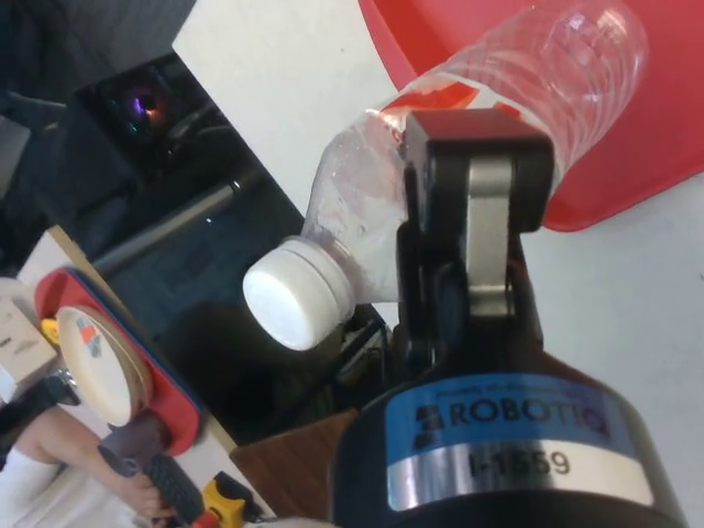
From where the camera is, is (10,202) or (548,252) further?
(10,202)

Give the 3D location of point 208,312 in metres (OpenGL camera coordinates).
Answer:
(-0.360, -0.092, -1.655)

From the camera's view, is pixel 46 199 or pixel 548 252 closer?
pixel 548 252

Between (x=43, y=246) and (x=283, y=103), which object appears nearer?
(x=283, y=103)

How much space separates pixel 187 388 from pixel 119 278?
1.719 m

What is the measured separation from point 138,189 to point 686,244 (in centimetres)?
114.1

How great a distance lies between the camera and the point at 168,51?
70.57 inches

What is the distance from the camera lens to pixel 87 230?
156.1cm

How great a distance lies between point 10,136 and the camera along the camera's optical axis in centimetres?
194.0

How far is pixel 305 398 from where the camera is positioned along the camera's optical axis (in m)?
1.290

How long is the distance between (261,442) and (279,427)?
193 millimetres

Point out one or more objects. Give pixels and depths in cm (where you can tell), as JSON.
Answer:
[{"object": "tray", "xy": [660, 132], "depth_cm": 41.3}, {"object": "bottle", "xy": [550, 66]}]

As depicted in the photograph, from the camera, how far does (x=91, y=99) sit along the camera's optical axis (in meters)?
1.336

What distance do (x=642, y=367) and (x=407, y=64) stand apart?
0.288m

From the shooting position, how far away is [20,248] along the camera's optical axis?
247.3cm

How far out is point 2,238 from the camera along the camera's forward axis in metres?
2.527

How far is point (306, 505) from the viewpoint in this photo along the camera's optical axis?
1.070 meters

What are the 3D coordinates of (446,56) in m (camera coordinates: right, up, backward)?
(0.064, 0.152, -0.465)
